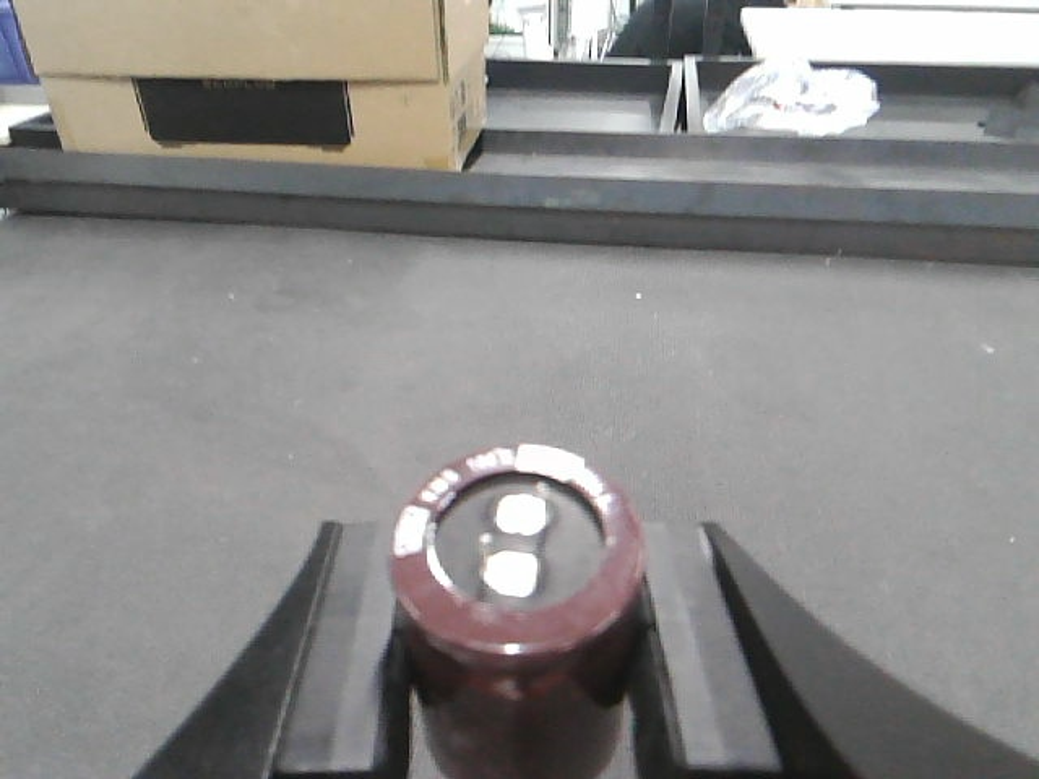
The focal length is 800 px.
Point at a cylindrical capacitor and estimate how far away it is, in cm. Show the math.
Position in the image: (517, 563)
Endpoints: (403, 611), (637, 611)
Apparent span = 637 − 403 = 234 px
True span ≈ 2.7 cm
Depth = focal length × true span ÷ apparent span = 800 × 2.7 ÷ 234 = 9.2 cm
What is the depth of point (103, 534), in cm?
51.9
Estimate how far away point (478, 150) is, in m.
1.128
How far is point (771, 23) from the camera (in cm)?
205.7
